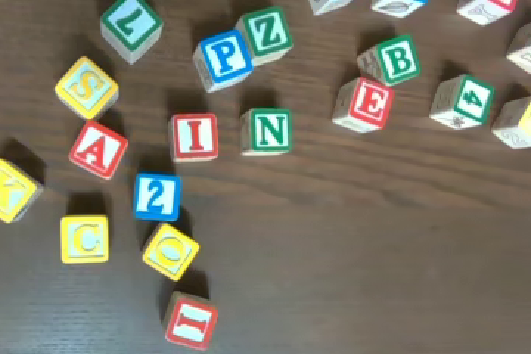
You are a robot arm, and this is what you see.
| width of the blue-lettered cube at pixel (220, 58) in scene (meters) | 0.035 |
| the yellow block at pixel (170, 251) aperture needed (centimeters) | 3.1 |
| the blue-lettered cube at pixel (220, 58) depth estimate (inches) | 12.7 |
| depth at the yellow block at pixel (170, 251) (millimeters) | 323 |
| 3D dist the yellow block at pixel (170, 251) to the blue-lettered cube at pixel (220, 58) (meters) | 0.134 |
